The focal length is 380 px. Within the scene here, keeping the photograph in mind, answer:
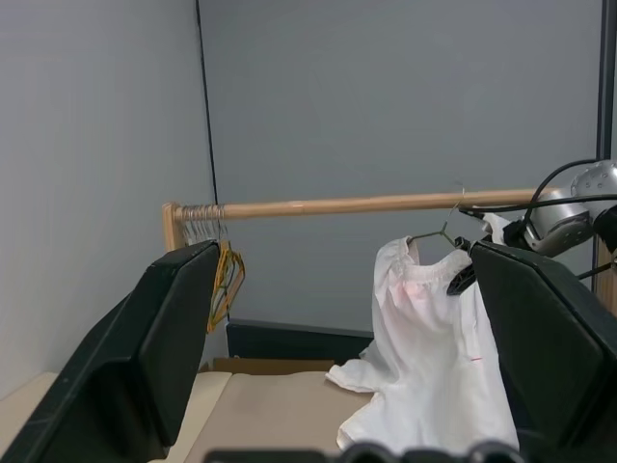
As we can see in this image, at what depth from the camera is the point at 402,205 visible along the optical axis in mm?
696

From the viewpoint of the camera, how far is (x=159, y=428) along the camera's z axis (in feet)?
0.233

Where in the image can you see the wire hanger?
(441, 232)

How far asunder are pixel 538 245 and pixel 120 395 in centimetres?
44.8

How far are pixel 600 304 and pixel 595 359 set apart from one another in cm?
1.1

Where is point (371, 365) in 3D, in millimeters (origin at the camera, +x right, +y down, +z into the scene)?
(113, 243, 700)

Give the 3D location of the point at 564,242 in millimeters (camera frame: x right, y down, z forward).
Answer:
(268, 10, 399)

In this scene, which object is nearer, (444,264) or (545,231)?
(545,231)

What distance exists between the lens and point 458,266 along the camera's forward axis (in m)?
0.568

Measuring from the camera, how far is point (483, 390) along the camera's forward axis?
0.473 m

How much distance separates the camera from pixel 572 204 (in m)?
0.395

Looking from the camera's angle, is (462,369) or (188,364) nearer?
(188,364)

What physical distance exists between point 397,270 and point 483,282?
1.776ft

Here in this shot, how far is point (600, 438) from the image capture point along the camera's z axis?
6.3 centimetres

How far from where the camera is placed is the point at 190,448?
569 mm

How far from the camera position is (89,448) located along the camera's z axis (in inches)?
2.43

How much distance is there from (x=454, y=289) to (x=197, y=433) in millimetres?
461

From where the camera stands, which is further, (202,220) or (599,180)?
(202,220)
